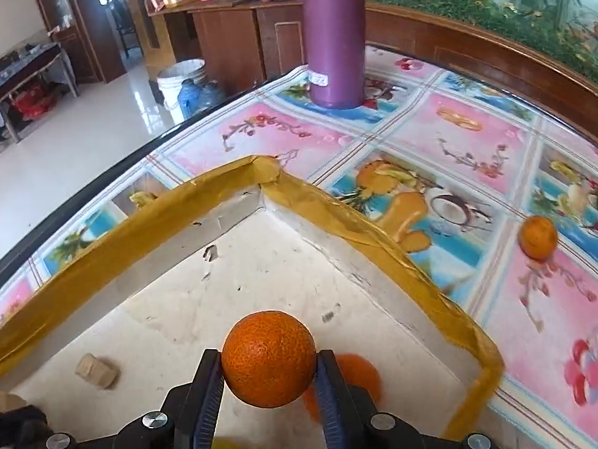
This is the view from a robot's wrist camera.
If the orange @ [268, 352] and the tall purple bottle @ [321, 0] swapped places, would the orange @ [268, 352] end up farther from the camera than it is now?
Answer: yes
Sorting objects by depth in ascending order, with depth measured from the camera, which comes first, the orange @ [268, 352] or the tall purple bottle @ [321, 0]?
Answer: the orange
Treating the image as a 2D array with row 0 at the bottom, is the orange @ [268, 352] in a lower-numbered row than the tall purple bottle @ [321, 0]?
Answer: yes
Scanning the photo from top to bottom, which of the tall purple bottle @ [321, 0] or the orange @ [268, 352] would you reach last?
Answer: the orange
